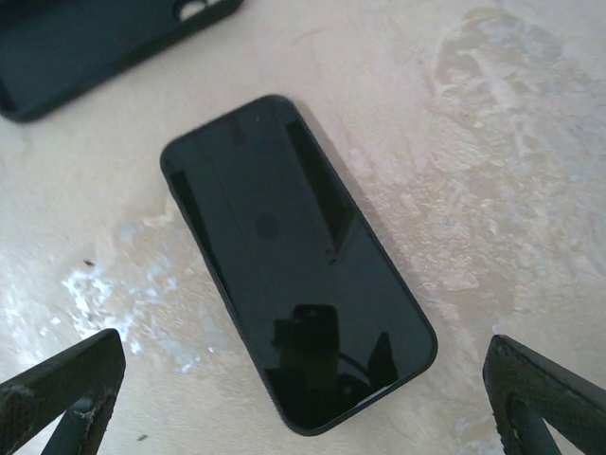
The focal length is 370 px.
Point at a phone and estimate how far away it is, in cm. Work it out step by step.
Pixel: (335, 331)
Endpoints: (213, 121), (373, 401)
Size in the image = sqrt((373 - 213)**2 + (401 - 121)**2) = 322 px
Physical size ~ 15.0 cm
Depth = focal length * physical size / size in the image = 370 * 15.0 / 322 = 17.2 cm
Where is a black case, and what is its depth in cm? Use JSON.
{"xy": [62, 46], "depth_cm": 20.5}
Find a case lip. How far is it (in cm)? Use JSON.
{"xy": [385, 391], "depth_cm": 15.5}
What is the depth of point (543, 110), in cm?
19.9
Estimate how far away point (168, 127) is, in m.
0.196
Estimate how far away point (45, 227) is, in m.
0.183
